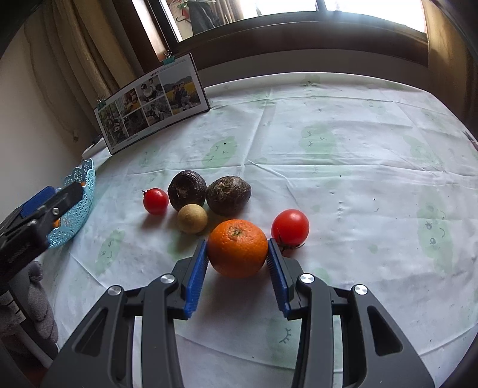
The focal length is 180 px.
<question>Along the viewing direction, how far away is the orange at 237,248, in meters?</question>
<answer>Roughly 0.102 meters</answer>
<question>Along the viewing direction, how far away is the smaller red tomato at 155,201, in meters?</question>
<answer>Roughly 0.179 meters</answer>
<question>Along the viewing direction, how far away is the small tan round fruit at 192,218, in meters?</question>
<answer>Roughly 0.148 meters</answer>
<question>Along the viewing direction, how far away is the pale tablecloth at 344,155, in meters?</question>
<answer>Roughly 0.168 meters</answer>
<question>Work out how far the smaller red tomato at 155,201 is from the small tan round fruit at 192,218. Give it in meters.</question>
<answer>Roughly 0.059 meters</answer>
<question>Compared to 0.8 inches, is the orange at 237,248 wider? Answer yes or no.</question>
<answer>Yes</answer>
